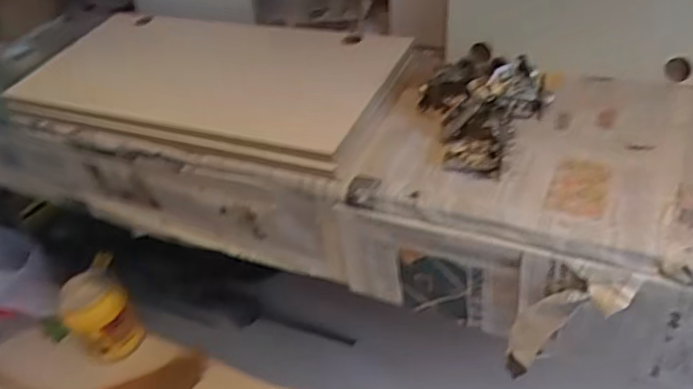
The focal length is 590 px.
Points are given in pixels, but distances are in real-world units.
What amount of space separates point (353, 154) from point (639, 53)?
0.403 meters

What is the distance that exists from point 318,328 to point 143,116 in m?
0.767

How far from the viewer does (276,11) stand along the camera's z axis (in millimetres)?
1169

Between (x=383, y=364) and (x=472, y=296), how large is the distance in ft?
2.284

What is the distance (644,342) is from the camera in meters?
0.668

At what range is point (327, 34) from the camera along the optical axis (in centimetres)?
98.1

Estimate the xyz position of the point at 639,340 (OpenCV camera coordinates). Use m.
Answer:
(0.332, 0.166, 0.669)

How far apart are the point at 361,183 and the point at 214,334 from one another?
921mm

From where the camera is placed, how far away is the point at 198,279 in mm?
1699

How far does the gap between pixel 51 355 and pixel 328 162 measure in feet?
3.934

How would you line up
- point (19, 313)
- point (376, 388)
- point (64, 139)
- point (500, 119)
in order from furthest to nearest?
point (19, 313) → point (376, 388) → point (64, 139) → point (500, 119)

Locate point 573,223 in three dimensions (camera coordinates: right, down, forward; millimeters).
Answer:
(249, 32, 648)

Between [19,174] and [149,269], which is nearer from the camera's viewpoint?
[19,174]

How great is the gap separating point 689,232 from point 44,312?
5.148ft

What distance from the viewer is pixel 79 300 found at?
1.471 metres

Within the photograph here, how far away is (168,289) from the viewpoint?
169.0 cm

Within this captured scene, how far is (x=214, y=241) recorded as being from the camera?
96.8 centimetres

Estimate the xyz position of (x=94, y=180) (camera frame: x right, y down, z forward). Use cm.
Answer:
(-43.2, -2.5, 101.6)

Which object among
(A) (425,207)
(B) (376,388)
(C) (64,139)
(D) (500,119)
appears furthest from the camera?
(B) (376,388)

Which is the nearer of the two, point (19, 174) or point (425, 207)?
point (425, 207)

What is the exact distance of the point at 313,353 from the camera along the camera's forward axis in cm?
143.7

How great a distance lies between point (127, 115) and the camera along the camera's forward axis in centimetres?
90.8

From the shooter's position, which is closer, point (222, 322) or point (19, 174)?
point (19, 174)
